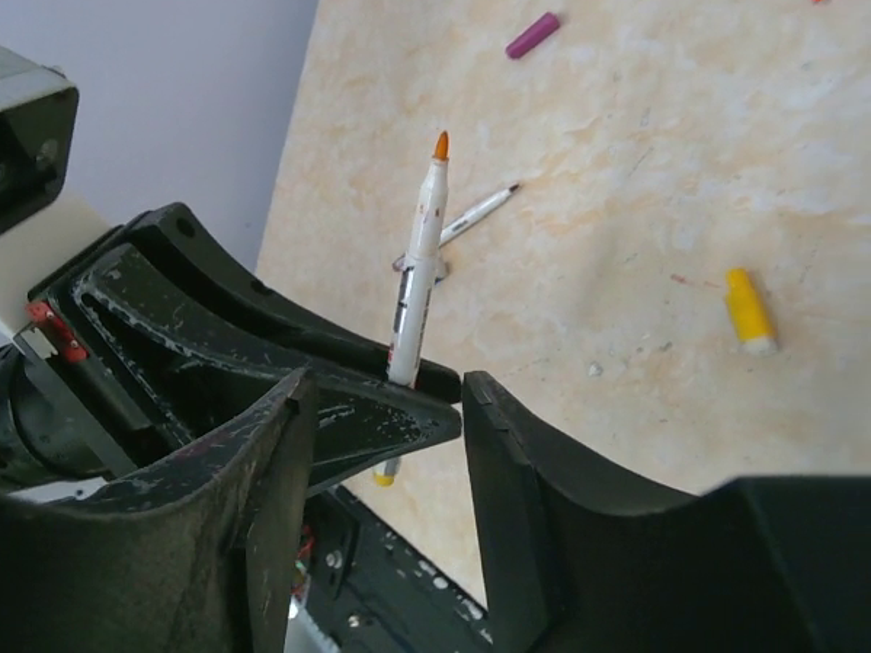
- Which direction word would mislead someone about where the yellow cap @ column 743, row 303 is relative to the white pen @ column 416, row 285, right or left?
(A) right (B) left
- (B)
- If you ran a tape measure from the lens to each object, which of the yellow cap @ column 743, row 303 or the white pen @ column 416, row 285 would give the larger reading?
(A) the yellow cap (B) the white pen
- (A)
- Which of the white pen @ column 416, row 285 or the yellow cap @ column 743, row 303 could the wrist camera touch with a longer straight move?
(A) the white pen (B) the yellow cap
- (B)
